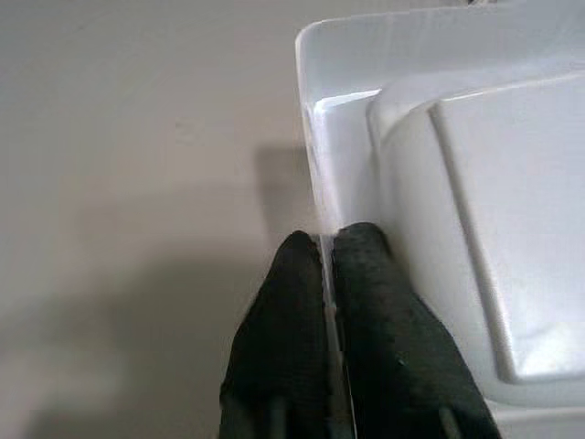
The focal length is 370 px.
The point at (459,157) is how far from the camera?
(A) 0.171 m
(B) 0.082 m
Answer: (B)
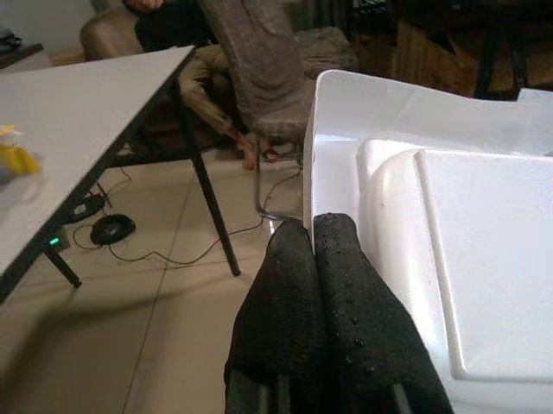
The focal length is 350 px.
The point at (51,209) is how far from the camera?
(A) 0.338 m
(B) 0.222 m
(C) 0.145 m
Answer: (A)
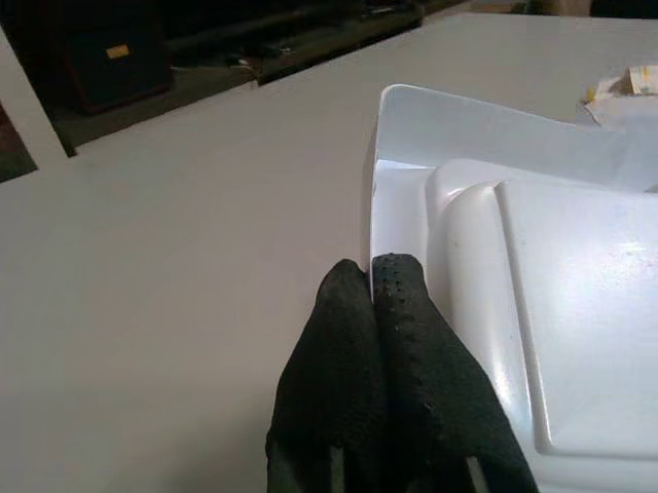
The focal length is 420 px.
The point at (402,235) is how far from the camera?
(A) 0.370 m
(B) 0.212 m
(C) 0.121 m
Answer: (C)
